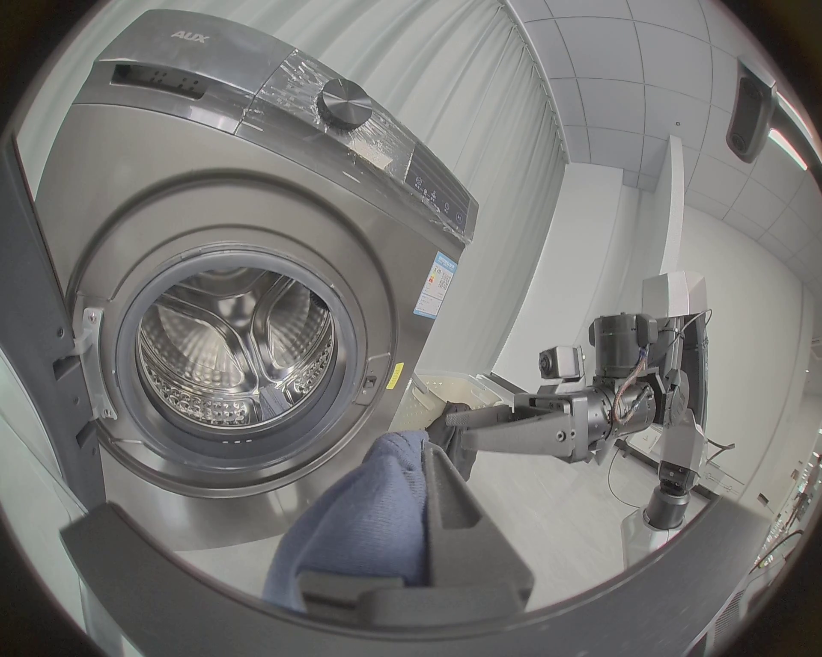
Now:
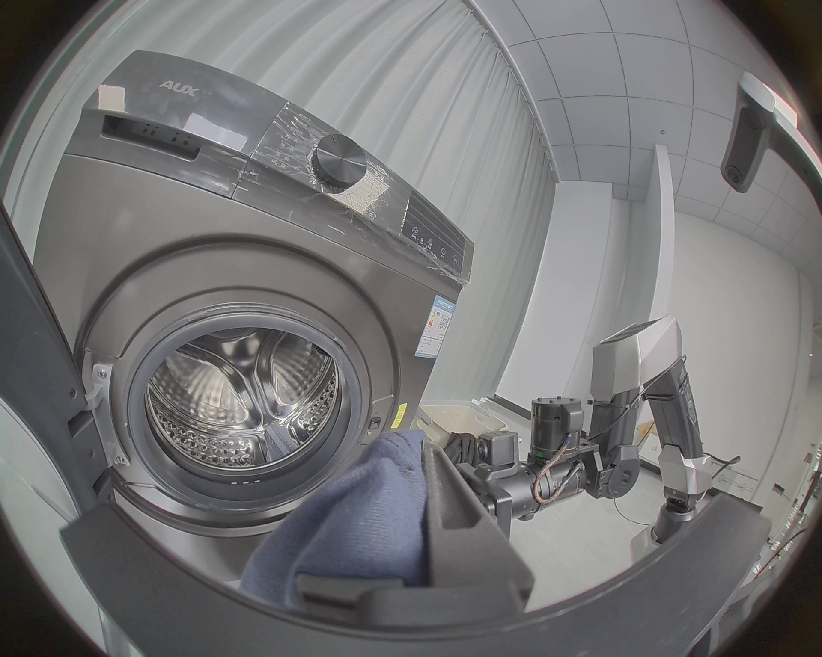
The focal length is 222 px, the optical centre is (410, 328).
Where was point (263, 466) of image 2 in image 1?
[255, 425]
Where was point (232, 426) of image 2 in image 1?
[227, 389]
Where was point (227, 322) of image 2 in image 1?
[222, 261]
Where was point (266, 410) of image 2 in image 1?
[262, 373]
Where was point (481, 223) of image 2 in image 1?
[486, 196]
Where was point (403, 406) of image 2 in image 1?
[400, 365]
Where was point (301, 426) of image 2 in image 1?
[296, 390]
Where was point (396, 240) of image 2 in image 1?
[399, 187]
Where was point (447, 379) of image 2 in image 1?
[445, 353]
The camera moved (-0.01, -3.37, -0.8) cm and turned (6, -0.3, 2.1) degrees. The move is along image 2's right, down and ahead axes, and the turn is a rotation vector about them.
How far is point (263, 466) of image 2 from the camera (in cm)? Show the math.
Same point in image 1: (255, 425)
Lens distortion: too large to triangulate
Depth ≈ 31.5 cm
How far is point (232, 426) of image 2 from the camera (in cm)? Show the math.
Same point in image 1: (227, 389)
Lens distortion: too large to triangulate
Depth ≈ 43.8 cm
